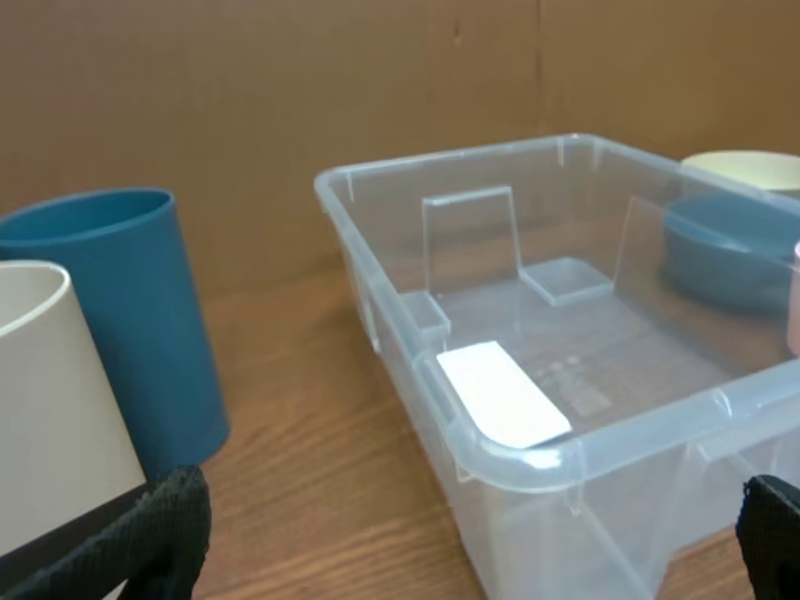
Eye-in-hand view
Operator: Which half, bottom or top, does the white cup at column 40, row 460 occupy after the frame is given a three-quarter turn clockwise?
Robot: bottom
Operator: Suppose another picture is butted against this photo's right edge. Is the dark blue bowl at column 734, row 235 nearer that shared border than the opposite edge?
Robot: yes
